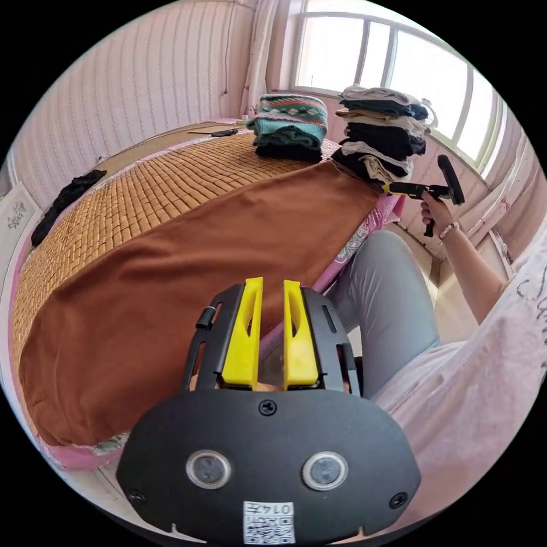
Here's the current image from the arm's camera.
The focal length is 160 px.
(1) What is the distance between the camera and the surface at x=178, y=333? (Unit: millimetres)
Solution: around 184 millimetres
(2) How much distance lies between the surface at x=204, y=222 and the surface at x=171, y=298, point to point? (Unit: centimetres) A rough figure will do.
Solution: around 16 centimetres
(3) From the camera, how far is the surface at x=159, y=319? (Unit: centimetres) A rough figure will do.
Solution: around 19 centimetres
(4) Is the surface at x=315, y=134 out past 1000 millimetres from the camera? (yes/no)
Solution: no
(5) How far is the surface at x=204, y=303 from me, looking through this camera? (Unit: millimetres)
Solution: around 214 millimetres
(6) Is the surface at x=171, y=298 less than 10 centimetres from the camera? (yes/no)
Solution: no
